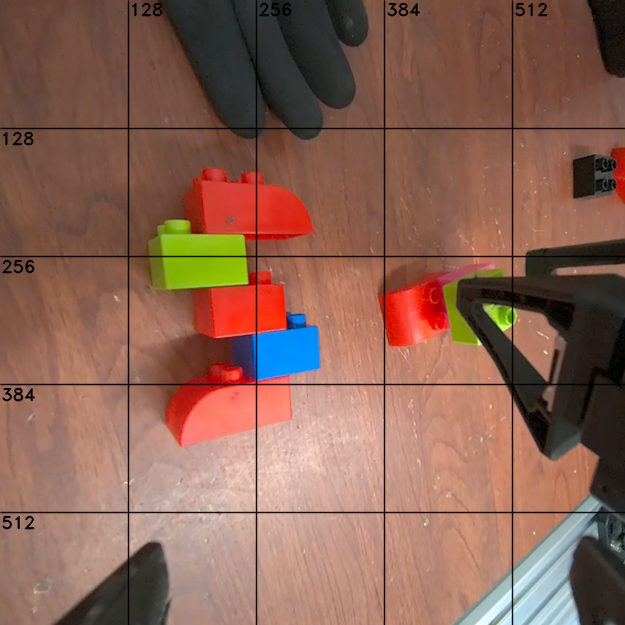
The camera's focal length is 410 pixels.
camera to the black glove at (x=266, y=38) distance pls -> Depth: 17.7 centimeters.
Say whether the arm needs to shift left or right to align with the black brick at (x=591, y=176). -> Right.
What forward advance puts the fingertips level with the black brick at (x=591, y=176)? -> Estimated 31.0 centimeters.
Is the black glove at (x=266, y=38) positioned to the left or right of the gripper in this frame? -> Left.
